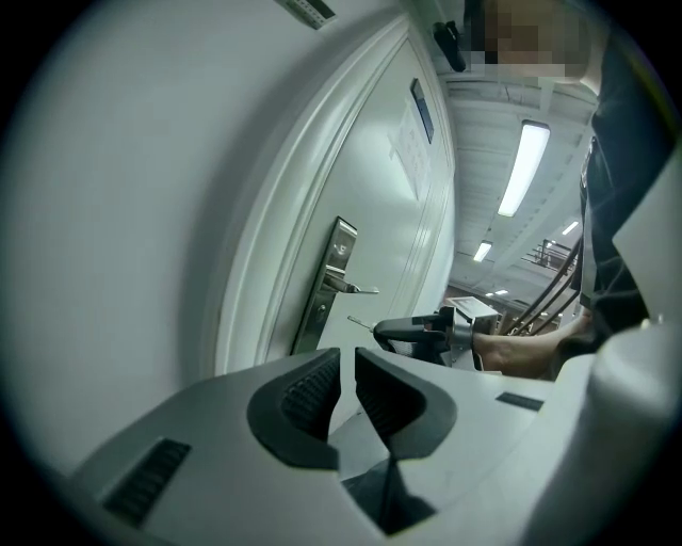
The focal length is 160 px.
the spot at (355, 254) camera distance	40.3 cm
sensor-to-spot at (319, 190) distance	26.2 cm
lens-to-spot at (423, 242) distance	84.4 cm
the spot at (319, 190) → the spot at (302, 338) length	30.1 cm
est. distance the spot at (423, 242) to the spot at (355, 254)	62.4 cm
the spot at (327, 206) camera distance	29.2 cm
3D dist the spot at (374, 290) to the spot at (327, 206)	22.4 cm
